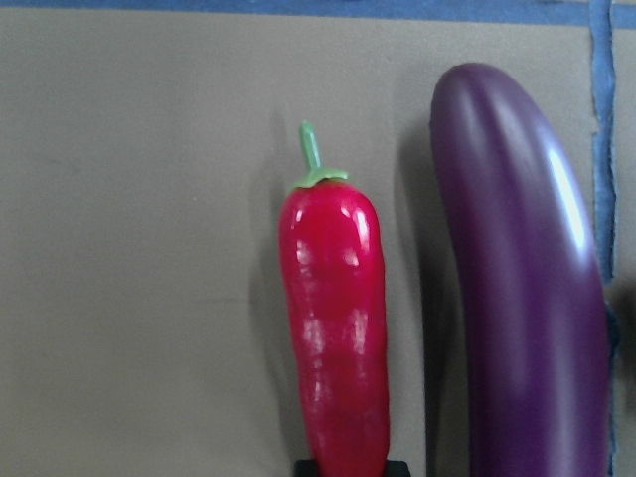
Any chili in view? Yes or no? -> Yes
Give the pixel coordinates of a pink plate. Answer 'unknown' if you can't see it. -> unknown
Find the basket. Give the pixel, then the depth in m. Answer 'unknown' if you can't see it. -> unknown
